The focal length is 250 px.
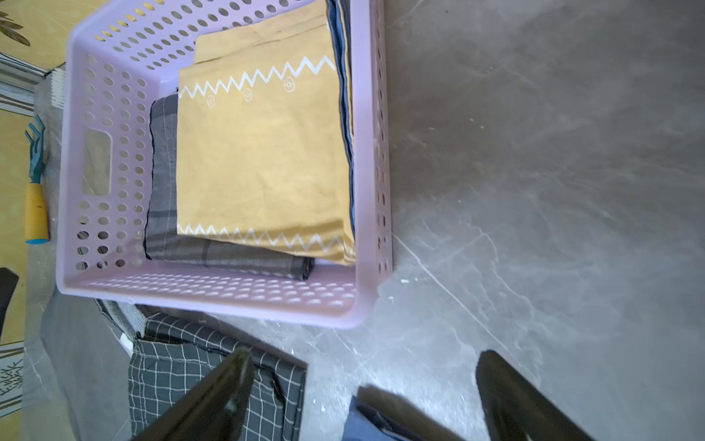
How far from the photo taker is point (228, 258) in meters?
0.252

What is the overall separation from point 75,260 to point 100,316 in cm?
13.2

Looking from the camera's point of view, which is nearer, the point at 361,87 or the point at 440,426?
the point at 361,87

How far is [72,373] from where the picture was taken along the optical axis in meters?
0.372

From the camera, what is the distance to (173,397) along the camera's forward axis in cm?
27.5

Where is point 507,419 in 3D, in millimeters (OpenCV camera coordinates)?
(47, 58, 78)

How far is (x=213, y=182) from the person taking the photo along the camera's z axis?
25.6 cm

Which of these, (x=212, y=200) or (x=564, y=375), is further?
(x=212, y=200)

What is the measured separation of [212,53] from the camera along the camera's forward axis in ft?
0.866

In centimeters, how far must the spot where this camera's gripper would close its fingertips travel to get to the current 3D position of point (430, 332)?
11.3

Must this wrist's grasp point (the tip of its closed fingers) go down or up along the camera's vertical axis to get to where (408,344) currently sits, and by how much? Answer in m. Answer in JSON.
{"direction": "down", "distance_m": 0.040}

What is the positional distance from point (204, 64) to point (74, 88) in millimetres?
141

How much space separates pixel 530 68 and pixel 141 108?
421 mm

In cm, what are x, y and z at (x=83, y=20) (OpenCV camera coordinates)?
(-28.8, -19.5, 25.9)

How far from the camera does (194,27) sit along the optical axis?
25.4cm

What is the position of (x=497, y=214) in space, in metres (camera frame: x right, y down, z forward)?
(0.099, -0.005, 0.177)

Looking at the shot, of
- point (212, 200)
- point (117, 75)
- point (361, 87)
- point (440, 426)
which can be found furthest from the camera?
point (117, 75)

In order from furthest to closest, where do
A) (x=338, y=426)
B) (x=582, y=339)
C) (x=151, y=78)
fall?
(x=151, y=78), (x=338, y=426), (x=582, y=339)

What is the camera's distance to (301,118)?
214mm

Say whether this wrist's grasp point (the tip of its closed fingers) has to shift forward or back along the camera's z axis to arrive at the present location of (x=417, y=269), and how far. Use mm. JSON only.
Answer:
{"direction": "forward", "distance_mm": 101}

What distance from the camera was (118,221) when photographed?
0.289 m

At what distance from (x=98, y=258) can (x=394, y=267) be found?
323 mm

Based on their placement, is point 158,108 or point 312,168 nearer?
point 312,168

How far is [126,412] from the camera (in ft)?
1.014

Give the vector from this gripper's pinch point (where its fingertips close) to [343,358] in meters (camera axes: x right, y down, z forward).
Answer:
(-0.014, 0.060, 0.121)

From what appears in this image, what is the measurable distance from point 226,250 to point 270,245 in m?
0.064

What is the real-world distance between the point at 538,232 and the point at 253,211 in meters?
0.233
